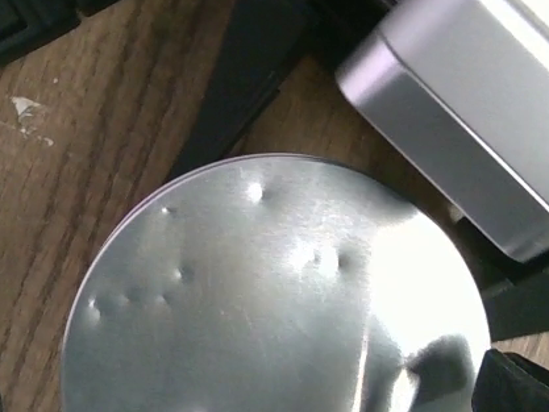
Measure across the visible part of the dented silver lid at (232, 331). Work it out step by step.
Actual size ≈ 8.1 cm
Endpoints: (66, 331), (487, 331)
Size in the image = 487 - 66 = 421 px
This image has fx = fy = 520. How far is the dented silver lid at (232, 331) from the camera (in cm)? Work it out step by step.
Distance from the camera = focal length × actual size / size in the image = 520 × 8.1 / 421 = 10.0 cm
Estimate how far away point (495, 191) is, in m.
0.07
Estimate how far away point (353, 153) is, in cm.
20.0
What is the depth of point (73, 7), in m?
0.16
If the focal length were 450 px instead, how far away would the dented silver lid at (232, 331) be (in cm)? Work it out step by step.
Distance from the camera = focal length × actual size / size in the image = 450 × 8.1 / 421 = 8.7 cm
